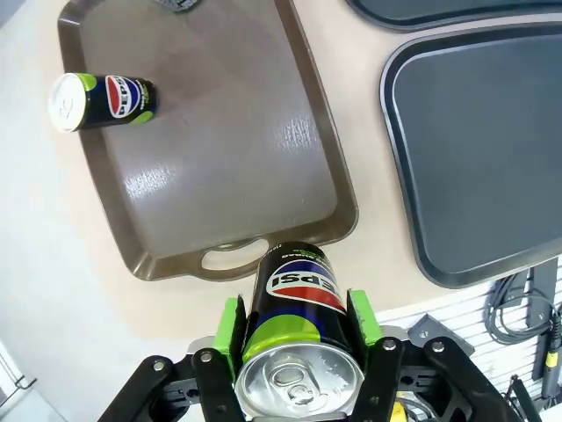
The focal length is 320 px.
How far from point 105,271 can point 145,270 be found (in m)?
0.098

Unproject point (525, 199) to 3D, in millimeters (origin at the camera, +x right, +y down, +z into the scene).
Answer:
(274, -18, 282)

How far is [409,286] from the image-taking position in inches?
13.42

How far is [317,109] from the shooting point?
297mm

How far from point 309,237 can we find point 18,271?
23.69 inches

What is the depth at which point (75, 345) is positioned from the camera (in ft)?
1.696

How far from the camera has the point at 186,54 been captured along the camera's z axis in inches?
11.84

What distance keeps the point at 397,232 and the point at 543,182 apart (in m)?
0.190

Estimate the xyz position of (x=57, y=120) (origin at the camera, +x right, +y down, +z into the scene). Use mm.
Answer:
(-196, -84, 222)

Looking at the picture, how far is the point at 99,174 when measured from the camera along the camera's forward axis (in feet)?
1.136

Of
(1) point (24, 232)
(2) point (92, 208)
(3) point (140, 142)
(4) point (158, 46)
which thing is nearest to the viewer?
(4) point (158, 46)

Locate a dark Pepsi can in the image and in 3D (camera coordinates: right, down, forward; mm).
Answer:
(298, 303), at (7, 37, 129)

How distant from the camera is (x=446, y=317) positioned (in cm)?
50.6

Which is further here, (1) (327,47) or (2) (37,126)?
(2) (37,126)

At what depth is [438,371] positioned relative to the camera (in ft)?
0.290

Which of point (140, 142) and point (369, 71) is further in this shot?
point (140, 142)

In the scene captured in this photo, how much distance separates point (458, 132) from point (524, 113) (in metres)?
0.087

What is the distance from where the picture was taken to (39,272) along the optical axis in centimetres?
46.8
